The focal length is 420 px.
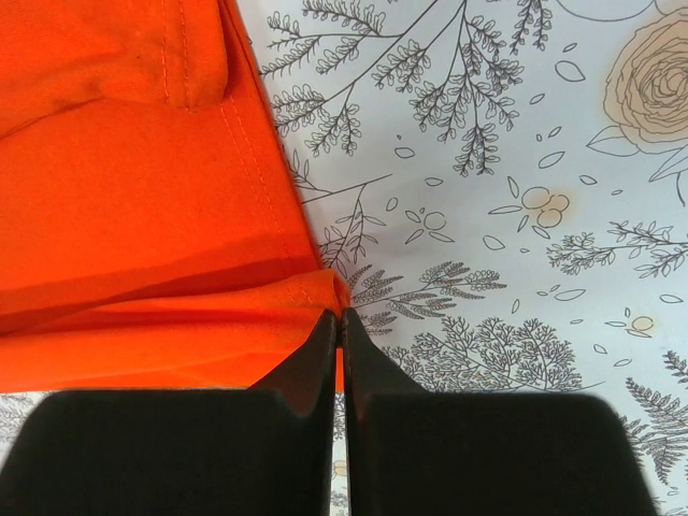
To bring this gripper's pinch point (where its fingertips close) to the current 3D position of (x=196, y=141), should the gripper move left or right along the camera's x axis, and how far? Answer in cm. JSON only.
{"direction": "left", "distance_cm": 5.6}

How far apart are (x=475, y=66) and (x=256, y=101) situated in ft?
0.25

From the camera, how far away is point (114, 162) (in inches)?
6.87

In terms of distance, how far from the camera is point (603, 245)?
0.508ft

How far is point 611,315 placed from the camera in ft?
0.55

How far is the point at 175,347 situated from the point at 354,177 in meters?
0.12

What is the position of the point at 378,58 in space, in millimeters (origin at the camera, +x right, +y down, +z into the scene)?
(11, -67, 137)

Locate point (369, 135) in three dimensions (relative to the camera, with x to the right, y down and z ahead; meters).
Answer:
(0.009, -0.045, 0.151)

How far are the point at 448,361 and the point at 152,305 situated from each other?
0.14 metres

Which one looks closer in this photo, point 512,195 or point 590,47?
point 590,47

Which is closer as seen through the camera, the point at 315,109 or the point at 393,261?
the point at 315,109

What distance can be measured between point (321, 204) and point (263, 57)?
56 millimetres

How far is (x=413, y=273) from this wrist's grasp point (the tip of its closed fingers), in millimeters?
43

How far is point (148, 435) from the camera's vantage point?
0.104ft

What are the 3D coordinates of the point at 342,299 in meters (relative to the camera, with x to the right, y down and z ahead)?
(-0.001, 0.015, 0.178)

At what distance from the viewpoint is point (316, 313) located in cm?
17.8

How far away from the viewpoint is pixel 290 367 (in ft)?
0.30

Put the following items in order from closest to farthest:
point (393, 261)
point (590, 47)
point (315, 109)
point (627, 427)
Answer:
point (590, 47), point (315, 109), point (393, 261), point (627, 427)

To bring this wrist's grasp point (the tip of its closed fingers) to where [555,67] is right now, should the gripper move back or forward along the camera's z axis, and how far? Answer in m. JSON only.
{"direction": "back", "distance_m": 0.020}

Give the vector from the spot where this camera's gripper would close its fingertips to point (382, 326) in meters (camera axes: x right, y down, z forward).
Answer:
(0.019, 0.010, 0.044)

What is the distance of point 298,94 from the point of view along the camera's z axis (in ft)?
0.48

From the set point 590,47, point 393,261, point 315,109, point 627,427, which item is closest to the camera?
point 590,47

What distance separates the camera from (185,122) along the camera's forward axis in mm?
159

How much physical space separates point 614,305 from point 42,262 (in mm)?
266

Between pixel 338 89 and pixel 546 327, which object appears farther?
pixel 546 327

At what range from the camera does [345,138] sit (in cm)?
15.3

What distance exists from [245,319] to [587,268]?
143 mm
